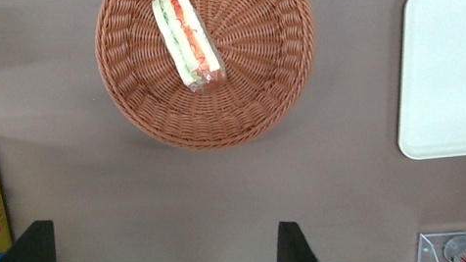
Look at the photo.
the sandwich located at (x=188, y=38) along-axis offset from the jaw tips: 0.318 metres
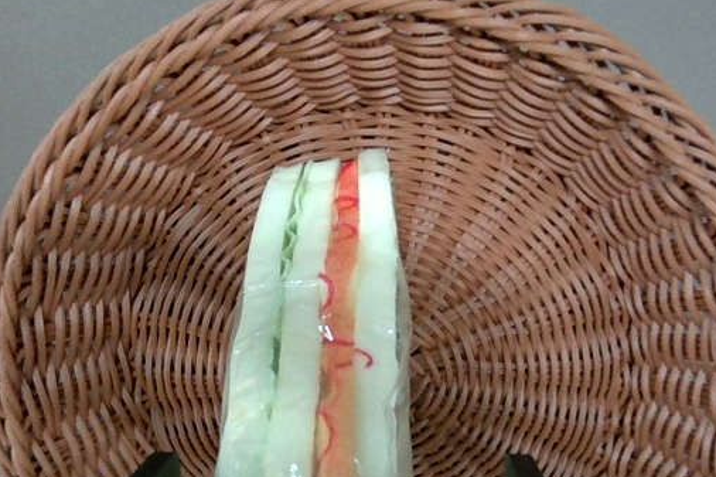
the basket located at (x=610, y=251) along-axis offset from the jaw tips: 0.077 metres
